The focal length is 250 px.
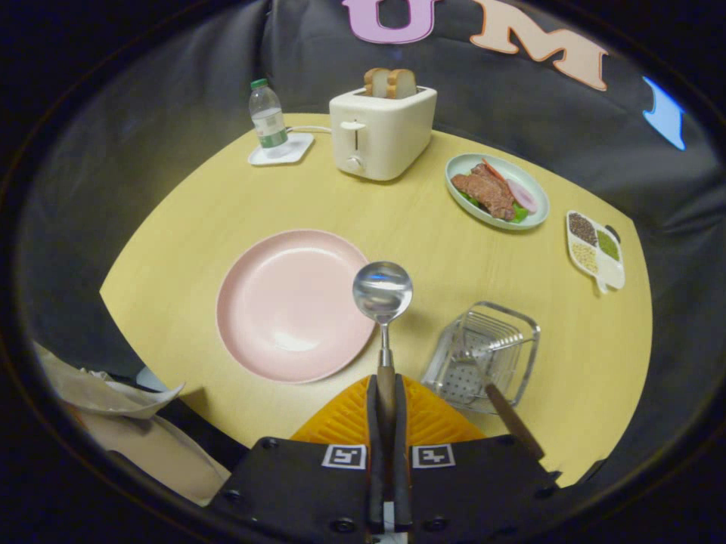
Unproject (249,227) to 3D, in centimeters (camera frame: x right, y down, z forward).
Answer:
(-19.2, -8.7, 37.9)

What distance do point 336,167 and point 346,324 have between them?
348mm

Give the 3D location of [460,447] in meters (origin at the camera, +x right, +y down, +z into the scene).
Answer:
(0.030, 0.065, 0.056)

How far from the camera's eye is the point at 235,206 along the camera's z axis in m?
0.409

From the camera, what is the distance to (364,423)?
0.086m

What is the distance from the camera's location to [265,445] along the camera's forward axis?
0.061 m

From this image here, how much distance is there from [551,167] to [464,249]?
0.493 meters

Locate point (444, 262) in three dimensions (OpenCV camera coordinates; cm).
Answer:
(11.2, -1.6, 32.9)

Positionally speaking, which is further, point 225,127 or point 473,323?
point 225,127

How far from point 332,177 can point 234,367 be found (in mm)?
394

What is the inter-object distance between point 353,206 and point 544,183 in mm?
437

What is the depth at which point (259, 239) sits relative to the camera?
0.365m

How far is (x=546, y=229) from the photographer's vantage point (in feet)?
1.149

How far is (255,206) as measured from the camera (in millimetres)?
403

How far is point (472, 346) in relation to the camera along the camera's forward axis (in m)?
0.263

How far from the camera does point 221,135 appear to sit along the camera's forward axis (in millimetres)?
666

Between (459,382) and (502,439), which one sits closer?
(502,439)

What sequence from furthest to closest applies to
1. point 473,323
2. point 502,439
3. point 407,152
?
point 407,152 > point 473,323 > point 502,439

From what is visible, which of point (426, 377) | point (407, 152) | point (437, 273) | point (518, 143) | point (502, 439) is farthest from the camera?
point (518, 143)

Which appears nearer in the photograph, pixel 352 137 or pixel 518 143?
pixel 352 137

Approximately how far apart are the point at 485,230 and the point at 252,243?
1.211 feet

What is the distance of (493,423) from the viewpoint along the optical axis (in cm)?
21.1

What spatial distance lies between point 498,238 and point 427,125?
0.929 feet
